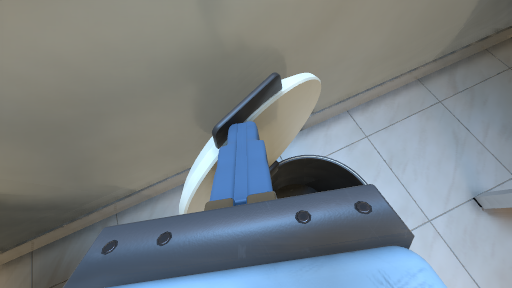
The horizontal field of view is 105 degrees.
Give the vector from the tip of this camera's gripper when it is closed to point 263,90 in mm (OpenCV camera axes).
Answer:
(14, -36, -5)

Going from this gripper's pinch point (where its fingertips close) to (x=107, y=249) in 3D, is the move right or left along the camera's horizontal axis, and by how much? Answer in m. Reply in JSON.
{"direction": "left", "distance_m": 0.038}

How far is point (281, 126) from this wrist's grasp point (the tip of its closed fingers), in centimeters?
10.2

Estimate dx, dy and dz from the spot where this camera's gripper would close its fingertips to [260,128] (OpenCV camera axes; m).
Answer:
(0.012, -0.011, 0.037)

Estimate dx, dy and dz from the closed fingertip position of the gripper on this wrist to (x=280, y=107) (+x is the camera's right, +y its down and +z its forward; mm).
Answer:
(32, -31, 39)

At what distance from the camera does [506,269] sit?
1.889 ft

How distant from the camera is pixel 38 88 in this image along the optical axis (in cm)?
26.3

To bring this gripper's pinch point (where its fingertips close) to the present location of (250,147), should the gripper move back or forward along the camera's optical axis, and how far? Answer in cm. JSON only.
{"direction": "back", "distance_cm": 4.0}

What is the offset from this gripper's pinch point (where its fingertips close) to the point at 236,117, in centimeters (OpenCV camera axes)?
(-0.6, -1.5, -0.8)

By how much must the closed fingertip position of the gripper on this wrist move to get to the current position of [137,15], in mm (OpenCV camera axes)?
(-134, -149, 84)

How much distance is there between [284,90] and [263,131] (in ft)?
0.159

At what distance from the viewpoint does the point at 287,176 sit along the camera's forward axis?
55.2 centimetres

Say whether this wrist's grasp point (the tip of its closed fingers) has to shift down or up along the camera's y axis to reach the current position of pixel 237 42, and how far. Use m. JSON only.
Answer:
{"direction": "up", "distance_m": 0.163}

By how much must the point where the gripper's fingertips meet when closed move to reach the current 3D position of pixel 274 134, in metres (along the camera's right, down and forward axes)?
(0.031, -0.008, 0.093)

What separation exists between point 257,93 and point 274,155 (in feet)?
0.690

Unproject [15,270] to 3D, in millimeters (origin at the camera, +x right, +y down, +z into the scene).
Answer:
(-874, 460, 720)

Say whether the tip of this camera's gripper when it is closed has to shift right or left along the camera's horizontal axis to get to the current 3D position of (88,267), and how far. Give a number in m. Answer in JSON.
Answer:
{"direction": "left", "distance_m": 0.041}

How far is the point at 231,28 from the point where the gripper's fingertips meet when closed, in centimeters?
22.7

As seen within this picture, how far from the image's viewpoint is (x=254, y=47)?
34.9 centimetres

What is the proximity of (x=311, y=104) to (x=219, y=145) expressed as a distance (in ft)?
0.595
